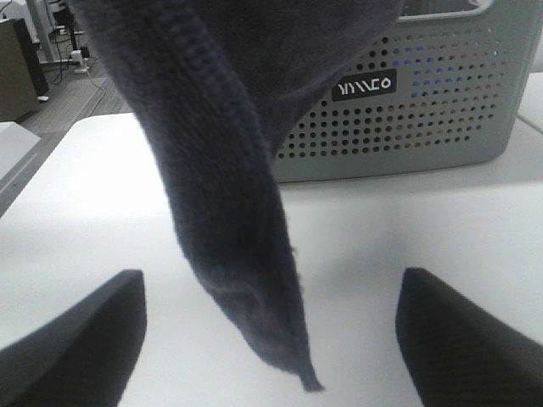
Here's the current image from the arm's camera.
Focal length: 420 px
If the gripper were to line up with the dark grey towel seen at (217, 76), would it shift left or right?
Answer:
left
